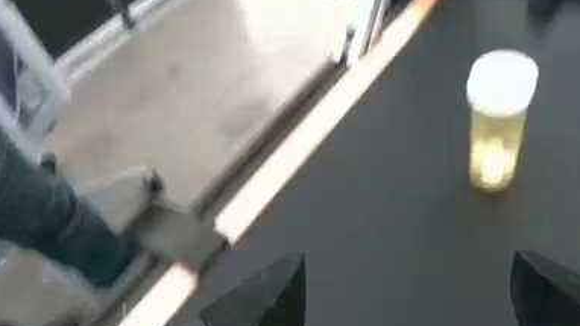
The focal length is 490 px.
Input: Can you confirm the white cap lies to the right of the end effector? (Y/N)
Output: Y
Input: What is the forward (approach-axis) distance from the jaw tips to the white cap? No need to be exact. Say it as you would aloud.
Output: eleven centimetres
